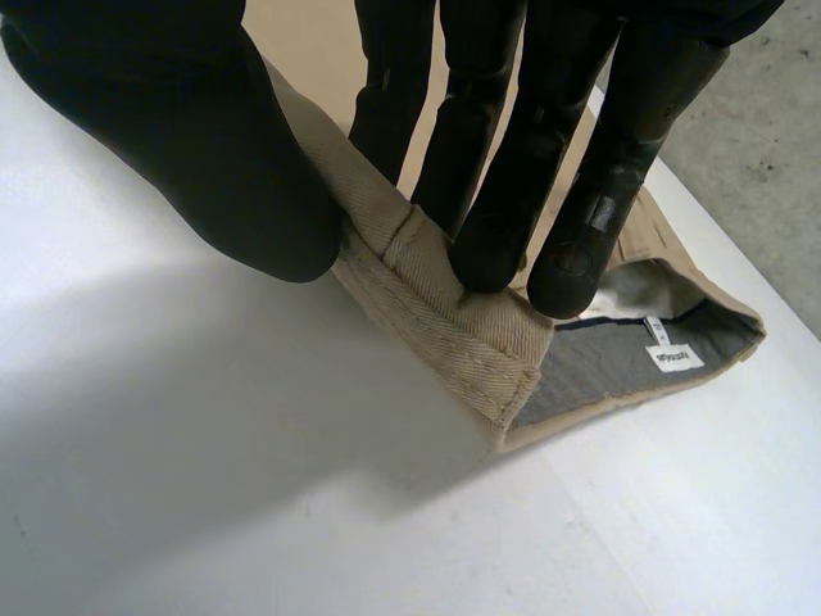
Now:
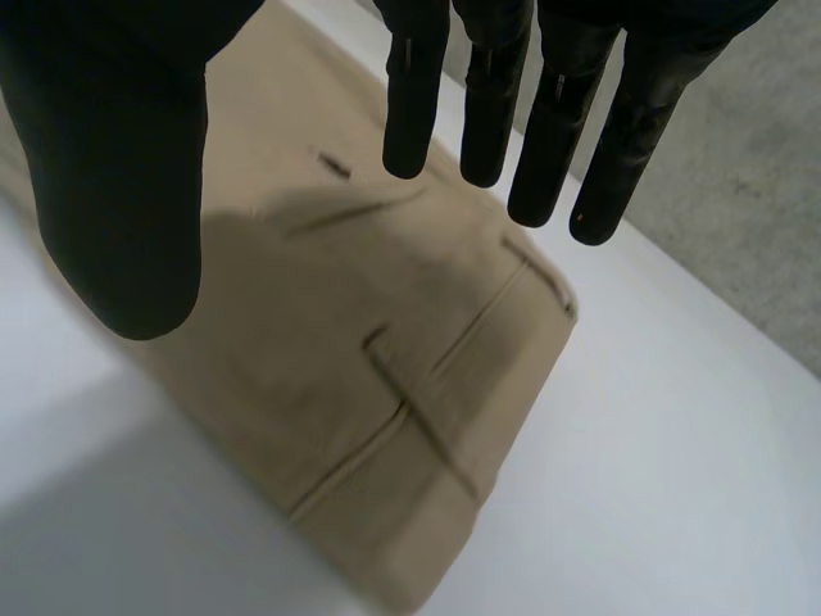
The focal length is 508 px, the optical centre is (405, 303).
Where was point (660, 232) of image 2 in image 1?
[819, 321]
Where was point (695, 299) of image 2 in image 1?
out of view
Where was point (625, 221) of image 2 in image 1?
[781, 300]
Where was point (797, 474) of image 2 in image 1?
out of view
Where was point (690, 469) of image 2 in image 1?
out of view
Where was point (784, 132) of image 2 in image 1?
out of view
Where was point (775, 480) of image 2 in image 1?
out of view
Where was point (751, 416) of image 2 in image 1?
out of view
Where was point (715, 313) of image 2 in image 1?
out of view
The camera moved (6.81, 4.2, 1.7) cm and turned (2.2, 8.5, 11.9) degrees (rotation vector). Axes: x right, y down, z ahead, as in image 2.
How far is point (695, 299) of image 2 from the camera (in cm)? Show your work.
Match in image 1: out of view, so can't triangulate
Depth ≈ 55.3 cm
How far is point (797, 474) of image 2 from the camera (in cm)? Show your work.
Match in image 1: out of view, so can't triangulate
Depth ≈ 44.2 cm
